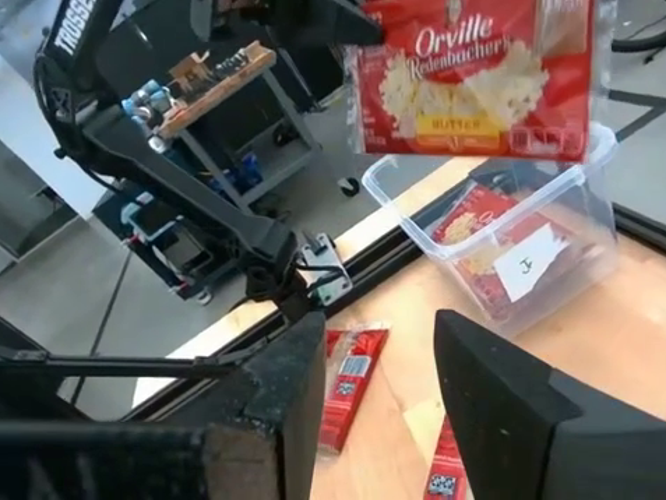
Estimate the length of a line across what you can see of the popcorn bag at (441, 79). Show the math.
Physical size ~ 16.0 cm
Edge pixels: (351, 79), (596, 79)
Apparent size = 596 - 351 = 245 px
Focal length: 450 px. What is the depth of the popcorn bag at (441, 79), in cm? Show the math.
Depth = focal length * physical size / apparent size = 450 * 16.0 / 245 = 29.4 cm
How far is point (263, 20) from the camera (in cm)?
32.0
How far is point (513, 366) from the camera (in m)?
0.075
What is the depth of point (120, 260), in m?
4.488
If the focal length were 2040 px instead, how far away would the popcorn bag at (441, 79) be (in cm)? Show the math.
Depth = focal length * physical size / apparent size = 2040 * 16.0 / 245 = 133.2 cm
